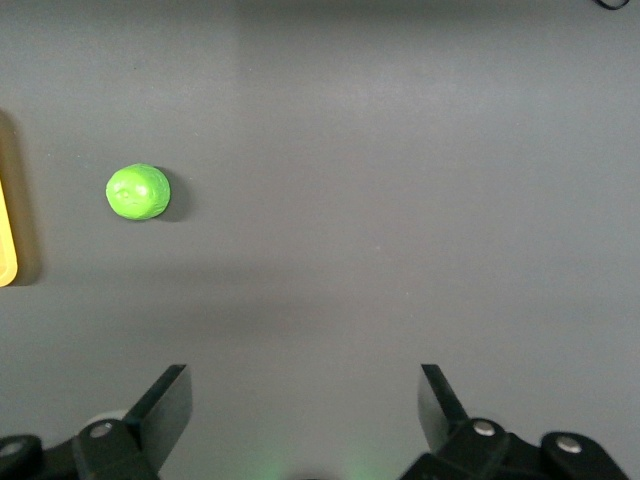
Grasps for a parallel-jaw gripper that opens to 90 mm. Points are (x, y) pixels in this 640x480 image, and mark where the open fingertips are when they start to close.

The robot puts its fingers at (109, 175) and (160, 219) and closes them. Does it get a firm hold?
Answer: Yes

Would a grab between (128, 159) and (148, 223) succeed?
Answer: Yes

